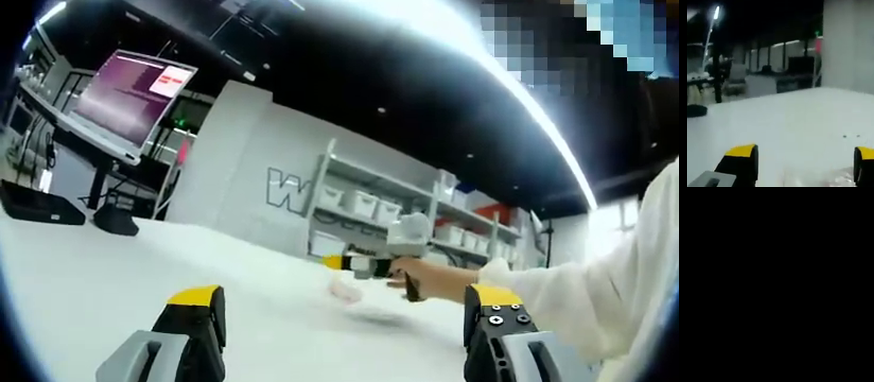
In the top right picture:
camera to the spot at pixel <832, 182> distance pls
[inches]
Approx. 5.5in.
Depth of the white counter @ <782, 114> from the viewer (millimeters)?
Approx. 423mm.
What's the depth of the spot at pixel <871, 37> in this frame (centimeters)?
Approx. 186.8cm.
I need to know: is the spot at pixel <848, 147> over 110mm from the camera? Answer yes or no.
Yes.
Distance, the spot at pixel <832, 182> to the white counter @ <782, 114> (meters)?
Approx. 0.296m.
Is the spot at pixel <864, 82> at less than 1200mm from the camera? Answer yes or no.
No.
